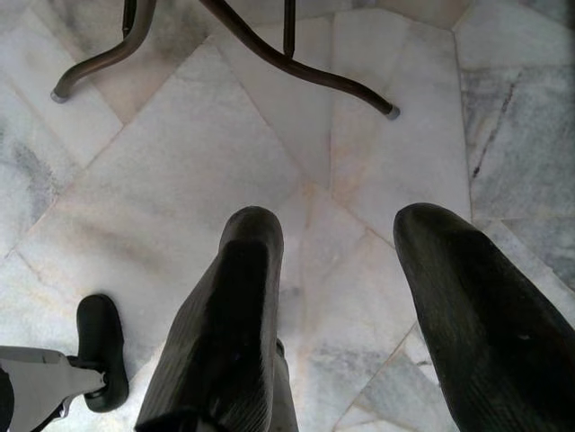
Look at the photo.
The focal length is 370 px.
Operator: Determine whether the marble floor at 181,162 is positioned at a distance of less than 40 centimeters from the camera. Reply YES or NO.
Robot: NO
